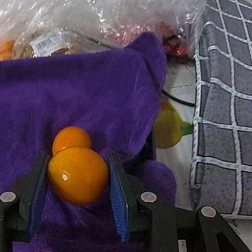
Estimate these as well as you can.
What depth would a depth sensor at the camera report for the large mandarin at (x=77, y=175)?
Looks like 9.8 cm.
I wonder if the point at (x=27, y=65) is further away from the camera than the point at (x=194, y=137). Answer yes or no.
yes
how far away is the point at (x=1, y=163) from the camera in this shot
Close to 16.4 cm.
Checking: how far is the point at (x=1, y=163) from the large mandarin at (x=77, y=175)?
I get 11.4 cm.
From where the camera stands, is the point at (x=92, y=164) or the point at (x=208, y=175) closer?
I'd say the point at (x=92, y=164).
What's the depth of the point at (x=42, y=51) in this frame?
It's 25.2 cm away.
